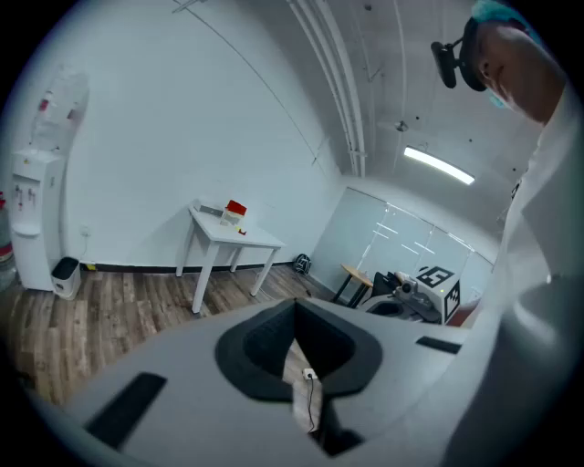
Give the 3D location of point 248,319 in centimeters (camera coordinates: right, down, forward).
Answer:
(-2.7, 5.3, 7.4)

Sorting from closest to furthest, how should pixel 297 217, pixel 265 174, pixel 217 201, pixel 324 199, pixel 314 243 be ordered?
pixel 217 201, pixel 265 174, pixel 297 217, pixel 324 199, pixel 314 243

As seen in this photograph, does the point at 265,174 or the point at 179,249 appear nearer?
the point at 179,249

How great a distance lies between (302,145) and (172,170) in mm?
1559

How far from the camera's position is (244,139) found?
42.71 inches

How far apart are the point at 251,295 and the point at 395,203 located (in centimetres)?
320.0

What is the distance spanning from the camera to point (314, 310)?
0.281 feet

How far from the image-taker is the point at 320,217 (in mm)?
3209

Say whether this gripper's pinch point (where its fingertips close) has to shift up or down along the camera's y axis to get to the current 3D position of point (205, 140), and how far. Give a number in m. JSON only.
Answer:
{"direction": "up", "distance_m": 0.781}

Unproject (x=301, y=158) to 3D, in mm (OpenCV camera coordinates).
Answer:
(124, -1076, 1816)

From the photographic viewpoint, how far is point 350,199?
299.9 centimetres

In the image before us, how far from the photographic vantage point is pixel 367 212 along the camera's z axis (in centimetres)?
280.8

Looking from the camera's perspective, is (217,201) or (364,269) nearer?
(217,201)

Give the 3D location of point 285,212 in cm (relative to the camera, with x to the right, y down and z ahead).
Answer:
(-12.0, -34.1, 214.5)

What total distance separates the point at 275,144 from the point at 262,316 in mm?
1674

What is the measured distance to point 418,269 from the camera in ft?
7.21

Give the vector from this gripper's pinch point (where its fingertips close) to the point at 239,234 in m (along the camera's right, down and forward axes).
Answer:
(-0.407, -0.045, 0.885)

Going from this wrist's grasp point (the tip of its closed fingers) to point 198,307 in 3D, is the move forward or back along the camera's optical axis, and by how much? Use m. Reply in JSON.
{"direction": "forward", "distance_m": 0.756}

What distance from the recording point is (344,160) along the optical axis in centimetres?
288.7

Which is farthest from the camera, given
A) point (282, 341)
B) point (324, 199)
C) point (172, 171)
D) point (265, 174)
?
point (324, 199)

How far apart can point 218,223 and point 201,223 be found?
6.37 inches

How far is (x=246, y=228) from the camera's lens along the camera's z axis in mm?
1274

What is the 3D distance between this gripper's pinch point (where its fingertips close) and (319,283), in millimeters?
3194

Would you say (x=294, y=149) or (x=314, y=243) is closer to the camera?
(x=294, y=149)

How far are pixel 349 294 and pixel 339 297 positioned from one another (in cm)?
22.7

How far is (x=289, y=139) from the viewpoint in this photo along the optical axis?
148.2 centimetres

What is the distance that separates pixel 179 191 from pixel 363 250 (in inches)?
123.10
